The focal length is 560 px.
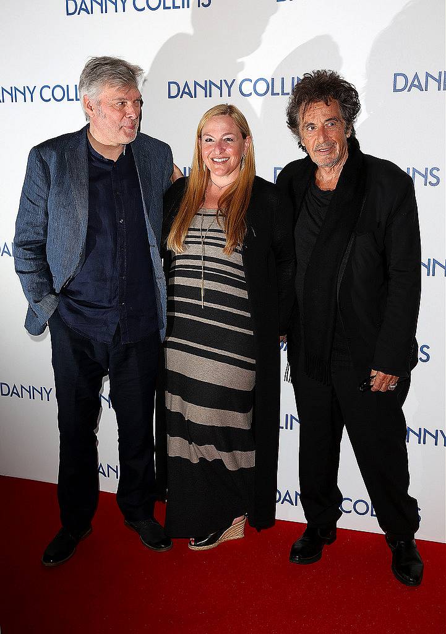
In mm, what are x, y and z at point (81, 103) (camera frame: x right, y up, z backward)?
(-522, 792, -2086)

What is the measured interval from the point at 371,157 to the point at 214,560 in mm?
1724

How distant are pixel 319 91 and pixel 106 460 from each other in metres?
2.02

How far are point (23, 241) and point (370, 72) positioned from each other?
1.50 m

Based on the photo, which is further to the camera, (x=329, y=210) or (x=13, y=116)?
(x=13, y=116)

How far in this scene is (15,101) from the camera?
263 centimetres

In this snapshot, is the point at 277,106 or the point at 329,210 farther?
the point at 277,106

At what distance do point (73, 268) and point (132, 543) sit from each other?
125 cm

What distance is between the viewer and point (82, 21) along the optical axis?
2.48m

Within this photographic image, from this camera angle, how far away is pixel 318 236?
1.99 meters

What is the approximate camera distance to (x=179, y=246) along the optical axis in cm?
212

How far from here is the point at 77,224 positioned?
2061mm

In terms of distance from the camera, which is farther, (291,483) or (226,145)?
(291,483)

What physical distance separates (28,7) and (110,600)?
2536mm

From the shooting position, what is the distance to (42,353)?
9.44 feet

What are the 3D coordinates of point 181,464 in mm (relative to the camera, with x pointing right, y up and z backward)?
(-171, -609, -2326)

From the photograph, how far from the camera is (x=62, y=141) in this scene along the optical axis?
211cm

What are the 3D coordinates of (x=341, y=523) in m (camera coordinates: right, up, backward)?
(0.55, -0.97, -2.64)

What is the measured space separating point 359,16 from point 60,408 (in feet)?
6.42

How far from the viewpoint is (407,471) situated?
2184mm

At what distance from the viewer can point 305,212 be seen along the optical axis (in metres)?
2.08
